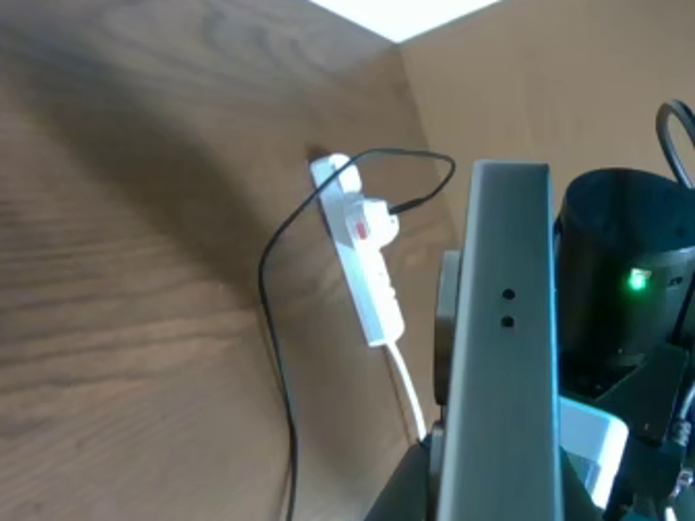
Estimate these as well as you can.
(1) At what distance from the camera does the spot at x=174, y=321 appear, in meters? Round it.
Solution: The z-distance from the camera to the spot at x=174, y=321 is 0.48 m.
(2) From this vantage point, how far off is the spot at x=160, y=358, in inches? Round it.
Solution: The spot at x=160, y=358 sits 18 in from the camera.
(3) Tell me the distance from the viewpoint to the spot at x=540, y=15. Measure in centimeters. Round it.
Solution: Relative to the camera, the spot at x=540, y=15 sits at a depth of 99 cm.
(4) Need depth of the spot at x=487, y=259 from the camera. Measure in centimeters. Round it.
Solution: The spot at x=487, y=259 has a depth from the camera of 9 cm.
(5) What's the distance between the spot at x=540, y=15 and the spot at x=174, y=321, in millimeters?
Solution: The estimated distance from the spot at x=174, y=321 to the spot at x=540, y=15 is 775 mm.
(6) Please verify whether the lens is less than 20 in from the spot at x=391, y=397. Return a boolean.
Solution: false
